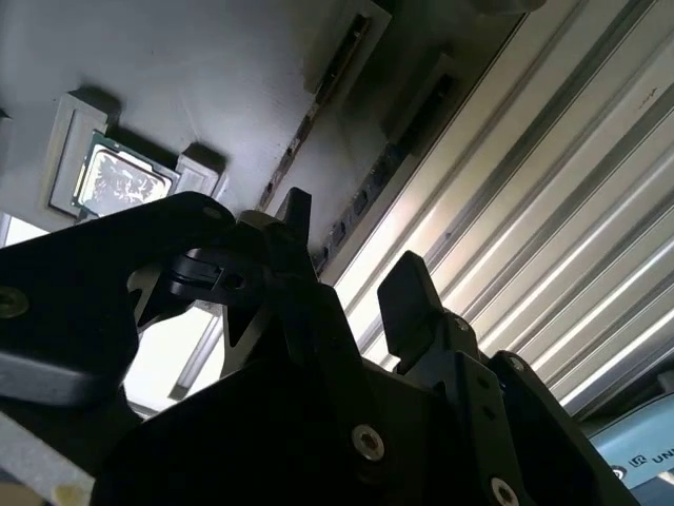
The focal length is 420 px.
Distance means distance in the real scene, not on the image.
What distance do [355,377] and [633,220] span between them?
0.200m

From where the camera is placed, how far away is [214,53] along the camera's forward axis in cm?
16.1

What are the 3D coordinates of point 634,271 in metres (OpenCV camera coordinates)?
(0.160, 0.010, 0.222)

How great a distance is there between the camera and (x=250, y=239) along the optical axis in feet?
0.360

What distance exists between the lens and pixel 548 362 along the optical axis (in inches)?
9.95

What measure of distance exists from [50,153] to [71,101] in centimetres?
2.5

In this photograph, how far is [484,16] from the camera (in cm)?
15.5

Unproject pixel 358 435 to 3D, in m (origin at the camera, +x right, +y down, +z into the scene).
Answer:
(0.003, 0.028, 0.063)

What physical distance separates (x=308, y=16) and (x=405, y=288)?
0.352ft

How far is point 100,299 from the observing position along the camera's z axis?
70 millimetres

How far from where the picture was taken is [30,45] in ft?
0.520

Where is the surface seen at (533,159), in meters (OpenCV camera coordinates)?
(0.091, -0.043, 0.191)

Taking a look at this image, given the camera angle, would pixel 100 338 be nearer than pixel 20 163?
Yes

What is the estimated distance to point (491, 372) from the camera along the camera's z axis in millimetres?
97

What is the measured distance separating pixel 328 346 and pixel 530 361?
0.215m

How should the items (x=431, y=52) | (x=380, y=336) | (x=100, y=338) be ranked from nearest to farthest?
1. (x=100, y=338)
2. (x=431, y=52)
3. (x=380, y=336)

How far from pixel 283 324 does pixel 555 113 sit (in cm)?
16.0

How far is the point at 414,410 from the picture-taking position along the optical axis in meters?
0.083

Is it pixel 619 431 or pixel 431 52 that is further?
pixel 619 431

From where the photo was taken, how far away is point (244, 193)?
18.9 centimetres

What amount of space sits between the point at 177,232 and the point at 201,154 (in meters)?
0.095

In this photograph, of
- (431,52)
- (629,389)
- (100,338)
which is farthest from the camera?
(629,389)

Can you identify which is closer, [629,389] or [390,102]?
[390,102]
